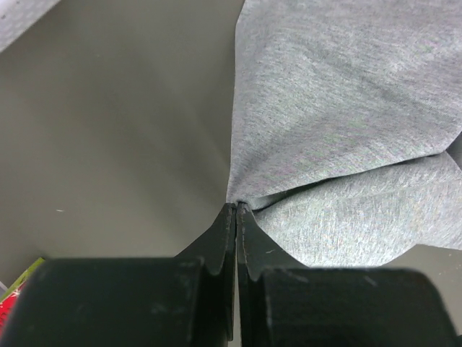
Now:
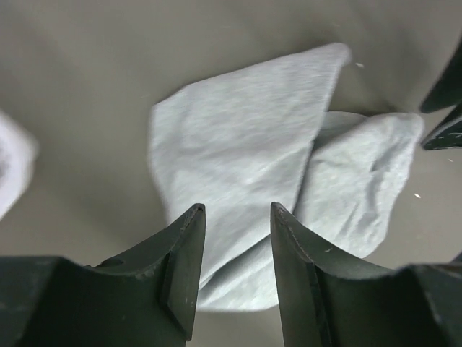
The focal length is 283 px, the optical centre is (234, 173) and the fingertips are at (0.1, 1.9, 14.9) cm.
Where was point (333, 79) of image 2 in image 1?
out of view
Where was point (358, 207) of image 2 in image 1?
out of view
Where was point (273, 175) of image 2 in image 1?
[440, 69]
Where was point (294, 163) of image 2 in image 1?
out of view
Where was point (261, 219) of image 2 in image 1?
[404, 130]
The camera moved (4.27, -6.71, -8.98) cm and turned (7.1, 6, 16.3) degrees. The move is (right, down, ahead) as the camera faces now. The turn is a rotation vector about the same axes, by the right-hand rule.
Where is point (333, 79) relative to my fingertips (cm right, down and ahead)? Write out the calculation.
Same point in image 1: out of view, so can't triangulate
Estimated depth ≈ 27.3 cm
Right of the camera = (x - centre x) * depth / focal length = (333 - 234) * 27.3 / 283 = 9.6 cm
Down from the camera = (y - centre y) * depth / focal length = (79 - 173) * 27.3 / 283 = -9.1 cm
From the fingertips = (right, down, depth) - fingertips = (9.6, -9.1, 27.3) - (0.1, 1.9, 14.9) = (9.5, -11.0, 12.4) cm
Between the fingers? no
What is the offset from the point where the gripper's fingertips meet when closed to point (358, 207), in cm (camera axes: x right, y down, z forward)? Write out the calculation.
Same point in image 1: out of view, so can't triangulate
Estimated depth ≈ 32.4 cm
Right of the camera = (x - centre x) * depth / focal length = (358 - 234) * 32.4 / 283 = 14.2 cm
Down from the camera = (y - centre y) * depth / focal length = (207 - 173) * 32.4 / 283 = 3.9 cm
From the fingertips = (right, down, depth) - fingertips = (14.2, 3.9, 32.4) - (0.1, 1.9, 14.9) = (14.1, 2.0, 17.5) cm
Between the fingers? no
